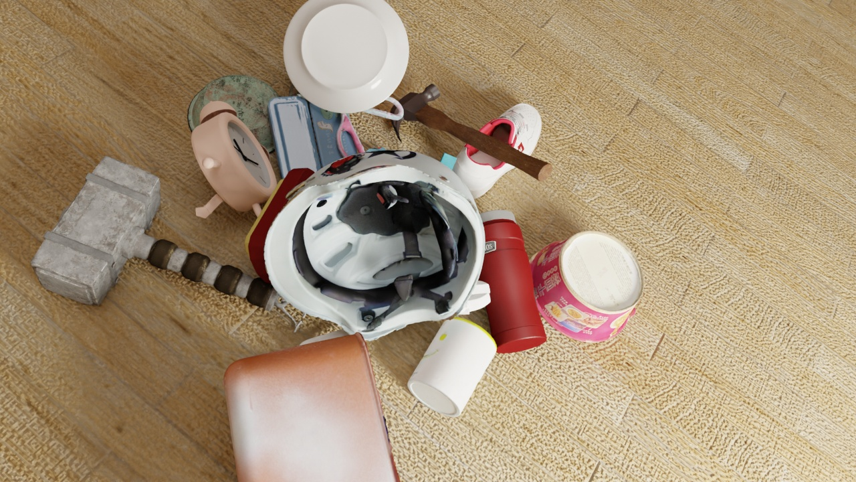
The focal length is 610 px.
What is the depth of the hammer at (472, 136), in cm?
94.8
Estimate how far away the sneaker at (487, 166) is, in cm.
102.3
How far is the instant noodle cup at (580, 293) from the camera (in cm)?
94.8
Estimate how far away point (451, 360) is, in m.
0.780
